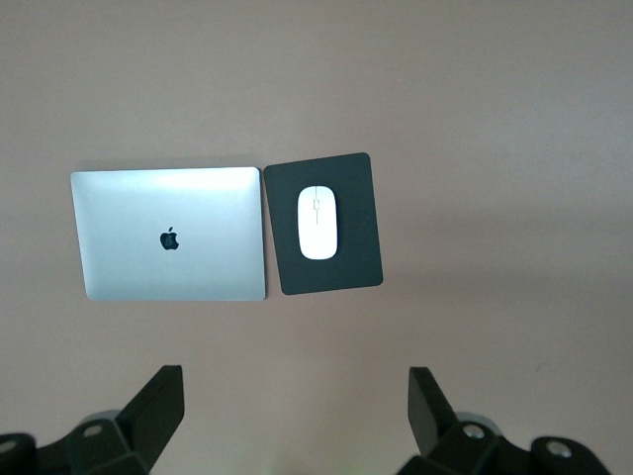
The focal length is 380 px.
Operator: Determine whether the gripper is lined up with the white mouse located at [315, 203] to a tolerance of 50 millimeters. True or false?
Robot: False.
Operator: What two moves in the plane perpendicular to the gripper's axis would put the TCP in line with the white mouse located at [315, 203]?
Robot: Right by 3 millimeters / up by 83 millimeters.
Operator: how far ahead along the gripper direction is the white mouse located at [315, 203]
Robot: 419 millimeters.
